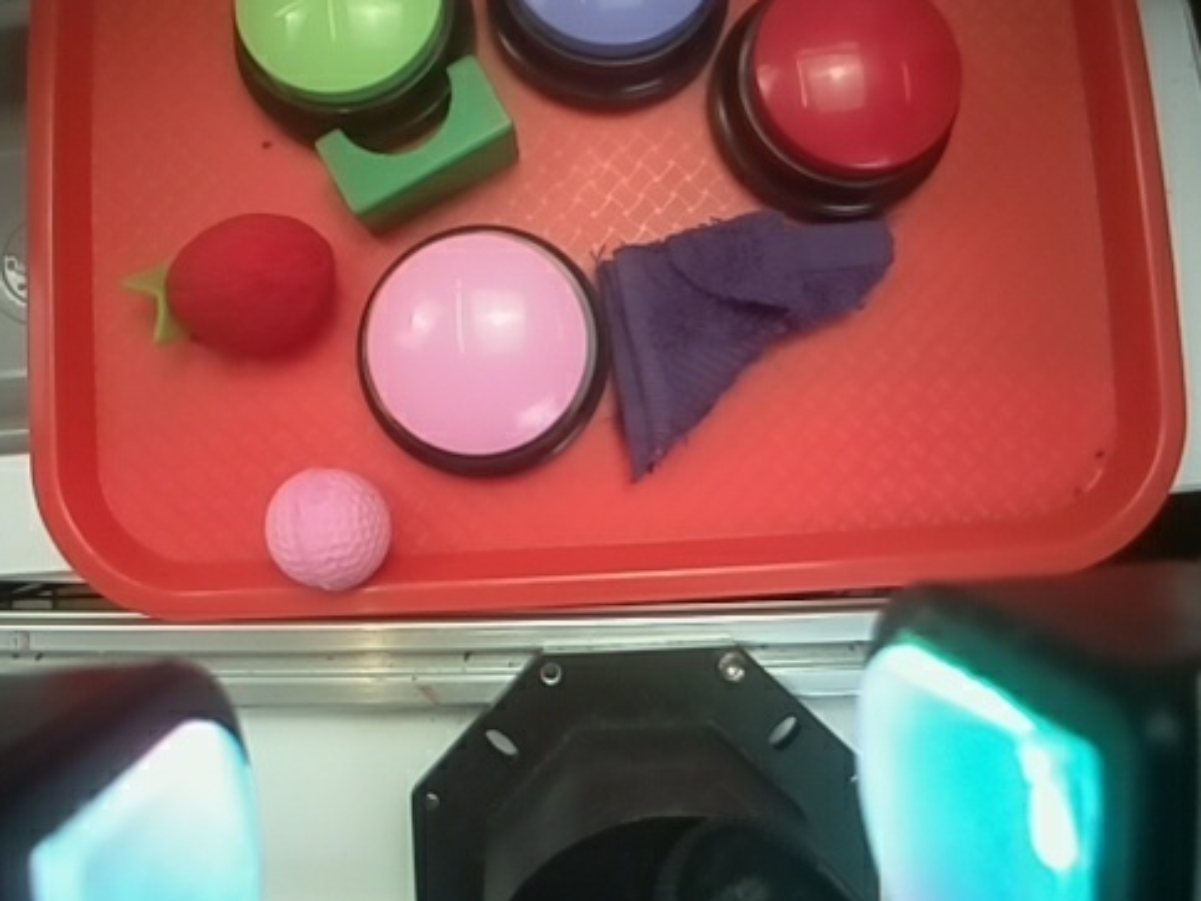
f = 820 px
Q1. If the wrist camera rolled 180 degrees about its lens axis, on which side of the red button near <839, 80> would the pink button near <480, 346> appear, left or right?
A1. right

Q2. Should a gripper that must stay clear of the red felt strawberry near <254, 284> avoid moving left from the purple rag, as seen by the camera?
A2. yes

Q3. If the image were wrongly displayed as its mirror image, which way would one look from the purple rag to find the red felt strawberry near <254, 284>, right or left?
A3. right

